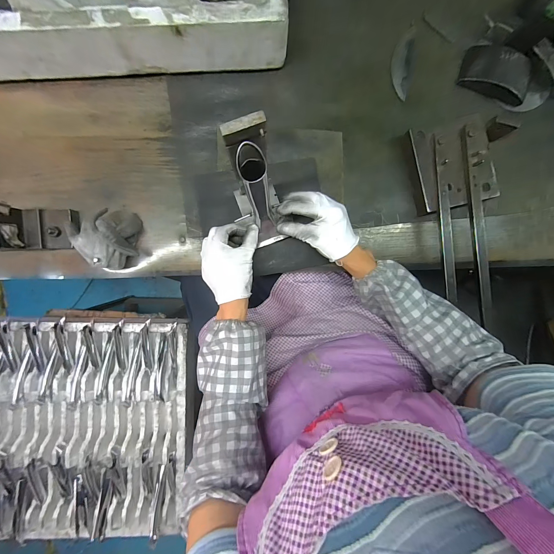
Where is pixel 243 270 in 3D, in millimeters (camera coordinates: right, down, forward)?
(-50, -9, 374)

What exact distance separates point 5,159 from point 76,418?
64.3 centimetres

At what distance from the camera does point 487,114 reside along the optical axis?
16.77 inches

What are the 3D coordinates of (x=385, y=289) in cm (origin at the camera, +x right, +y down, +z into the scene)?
(15.4, 1.7, 36.3)

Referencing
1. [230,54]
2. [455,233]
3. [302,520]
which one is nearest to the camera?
[302,520]

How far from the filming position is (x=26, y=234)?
1.313 ft

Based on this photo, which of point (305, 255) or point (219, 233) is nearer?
point (219, 233)

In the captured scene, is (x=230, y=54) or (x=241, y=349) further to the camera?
(x=230, y=54)

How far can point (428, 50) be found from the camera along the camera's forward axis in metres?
0.443

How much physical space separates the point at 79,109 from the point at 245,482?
0.618 metres

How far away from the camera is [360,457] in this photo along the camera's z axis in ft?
0.681

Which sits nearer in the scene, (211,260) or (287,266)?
(211,260)

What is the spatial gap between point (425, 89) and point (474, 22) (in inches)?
6.21

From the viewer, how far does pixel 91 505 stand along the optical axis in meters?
0.673

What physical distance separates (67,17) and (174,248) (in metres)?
0.328

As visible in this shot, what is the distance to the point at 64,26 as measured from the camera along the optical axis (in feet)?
1.104

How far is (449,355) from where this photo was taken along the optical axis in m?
0.342

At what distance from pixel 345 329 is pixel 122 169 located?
478 millimetres

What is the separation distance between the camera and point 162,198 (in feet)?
1.434

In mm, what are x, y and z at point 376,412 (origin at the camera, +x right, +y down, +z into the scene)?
(103, 140, 266)

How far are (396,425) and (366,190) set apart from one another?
356mm

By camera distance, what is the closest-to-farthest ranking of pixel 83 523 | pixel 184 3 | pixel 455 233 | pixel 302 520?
pixel 302 520
pixel 184 3
pixel 455 233
pixel 83 523

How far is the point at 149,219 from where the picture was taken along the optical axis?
1.428 feet
